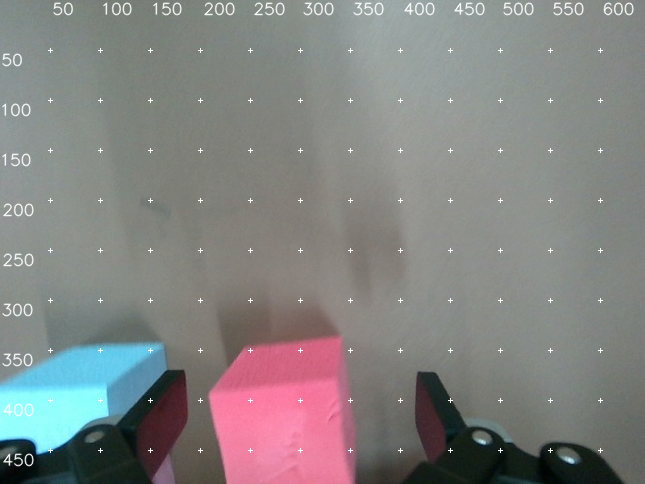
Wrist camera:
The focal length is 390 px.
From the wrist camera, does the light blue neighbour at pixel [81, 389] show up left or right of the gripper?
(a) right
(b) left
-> b
